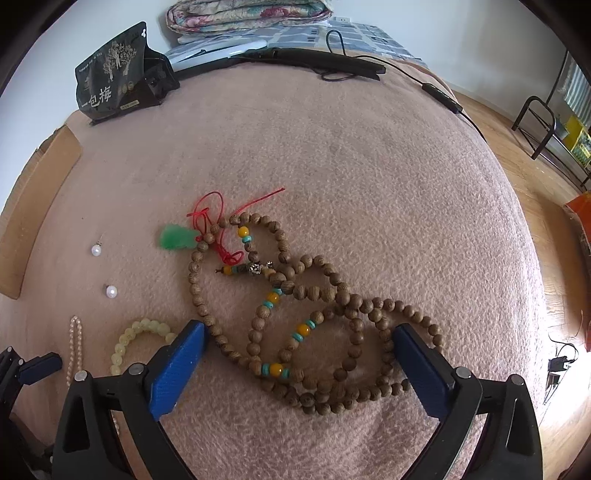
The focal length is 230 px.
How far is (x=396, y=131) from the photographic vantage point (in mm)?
174

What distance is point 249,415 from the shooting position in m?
0.09

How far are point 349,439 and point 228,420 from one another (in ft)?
0.20

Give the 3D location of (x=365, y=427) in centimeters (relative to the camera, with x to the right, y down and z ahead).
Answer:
(3.4, 8.5, 8.6)

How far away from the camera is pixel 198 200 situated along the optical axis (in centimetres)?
14.4

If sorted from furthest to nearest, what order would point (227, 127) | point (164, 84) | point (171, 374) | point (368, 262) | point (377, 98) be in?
point (164, 84)
point (377, 98)
point (227, 127)
point (368, 262)
point (171, 374)

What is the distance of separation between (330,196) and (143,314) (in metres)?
0.14

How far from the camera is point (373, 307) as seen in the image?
0.353 feet

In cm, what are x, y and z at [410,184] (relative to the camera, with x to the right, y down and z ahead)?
(8.3, -5.2, 14.5)

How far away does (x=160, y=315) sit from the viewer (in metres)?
0.11

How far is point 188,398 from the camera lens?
0.09 meters

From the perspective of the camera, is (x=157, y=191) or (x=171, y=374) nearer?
(x=171, y=374)

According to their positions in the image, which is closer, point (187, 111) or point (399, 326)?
point (399, 326)

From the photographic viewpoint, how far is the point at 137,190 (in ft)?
0.51

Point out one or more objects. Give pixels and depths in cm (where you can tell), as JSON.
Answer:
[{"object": "metal rack", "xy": [539, 125]}, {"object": "long wooden bead strand", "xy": [306, 325]}, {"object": "pendant", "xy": [175, 237], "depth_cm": 13.1}]

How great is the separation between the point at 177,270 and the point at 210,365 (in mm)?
59

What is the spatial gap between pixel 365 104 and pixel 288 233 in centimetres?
18.3

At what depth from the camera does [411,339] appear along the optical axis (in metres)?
0.09
